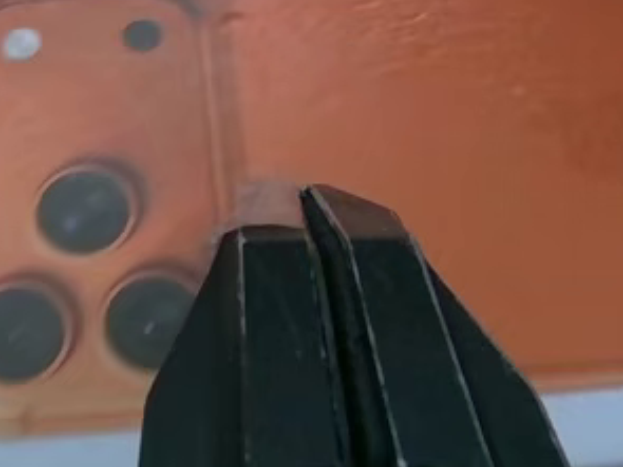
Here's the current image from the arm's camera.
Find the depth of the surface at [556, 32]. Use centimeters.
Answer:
approximately 12.7 centimeters
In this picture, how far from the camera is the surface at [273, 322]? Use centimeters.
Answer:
approximately 6.8 centimeters
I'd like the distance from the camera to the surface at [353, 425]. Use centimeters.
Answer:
approximately 6.5 centimeters
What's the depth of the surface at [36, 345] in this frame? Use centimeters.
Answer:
approximately 10.2 centimeters
